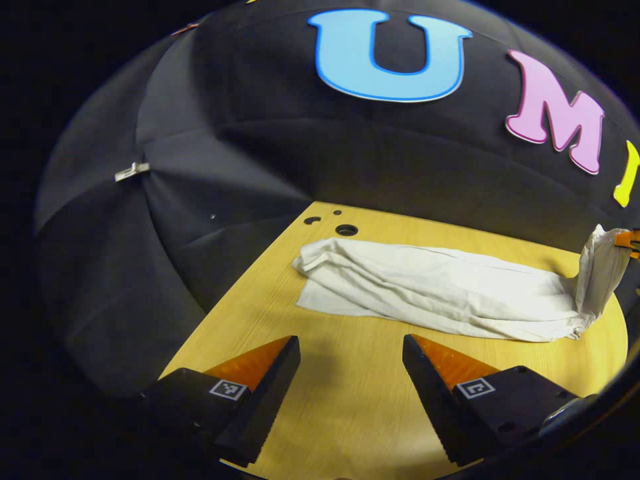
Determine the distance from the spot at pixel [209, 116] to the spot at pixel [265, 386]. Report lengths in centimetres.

64.2 centimetres.

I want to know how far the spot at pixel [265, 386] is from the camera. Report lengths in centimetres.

7.9 centimetres.

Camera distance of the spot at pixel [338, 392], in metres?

0.190 metres.

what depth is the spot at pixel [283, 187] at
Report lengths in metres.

0.604 metres.

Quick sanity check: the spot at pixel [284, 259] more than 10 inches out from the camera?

Yes.

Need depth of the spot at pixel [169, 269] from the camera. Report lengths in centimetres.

55.2 centimetres.

